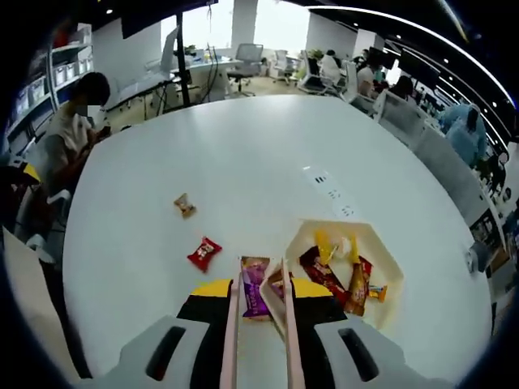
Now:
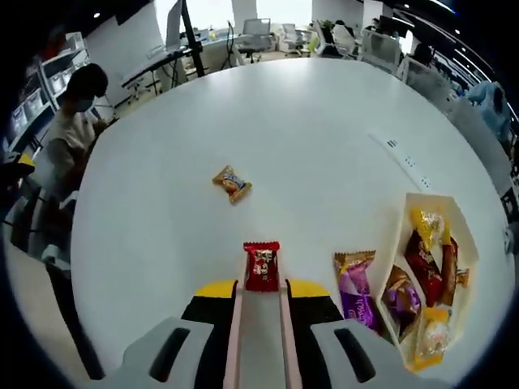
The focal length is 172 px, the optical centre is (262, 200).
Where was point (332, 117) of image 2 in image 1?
[272, 158]
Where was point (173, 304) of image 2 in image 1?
[140, 278]
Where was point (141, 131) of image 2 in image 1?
[129, 154]
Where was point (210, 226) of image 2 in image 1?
[169, 232]
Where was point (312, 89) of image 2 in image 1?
[266, 131]
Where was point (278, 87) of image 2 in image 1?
[238, 129]
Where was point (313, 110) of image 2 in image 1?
[258, 152]
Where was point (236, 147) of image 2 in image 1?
[193, 180]
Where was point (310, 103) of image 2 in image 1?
[259, 145]
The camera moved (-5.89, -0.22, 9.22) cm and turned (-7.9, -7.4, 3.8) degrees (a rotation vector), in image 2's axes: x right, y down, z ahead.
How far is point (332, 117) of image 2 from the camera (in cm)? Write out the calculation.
Match in image 1: (272, 158)
Lens distortion: too large to triangulate
Estimated depth ≈ 24.4 cm
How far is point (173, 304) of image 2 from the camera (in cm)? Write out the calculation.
Match in image 1: (140, 278)
Lens distortion: too large to triangulate
Estimated depth ≈ 12.5 cm
